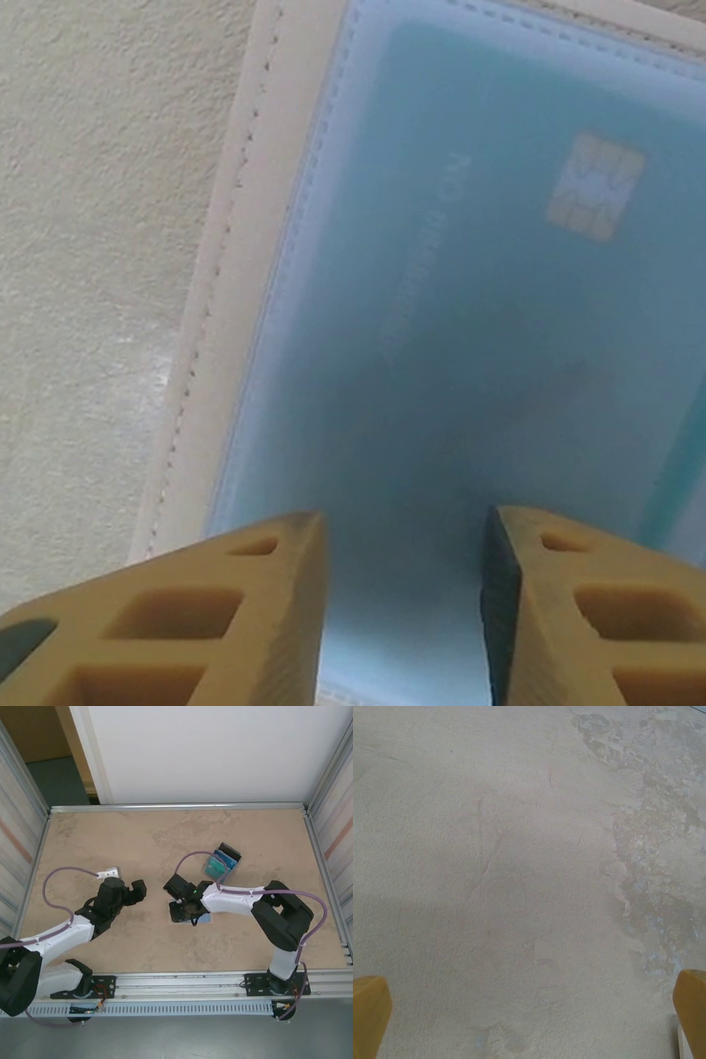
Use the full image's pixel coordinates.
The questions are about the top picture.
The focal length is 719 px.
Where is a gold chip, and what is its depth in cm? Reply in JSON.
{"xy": [599, 189], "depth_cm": 8.6}
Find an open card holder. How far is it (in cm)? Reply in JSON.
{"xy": [221, 304], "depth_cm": 10.1}
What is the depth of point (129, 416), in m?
0.108
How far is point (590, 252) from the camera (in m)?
0.087
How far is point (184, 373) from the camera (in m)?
0.105
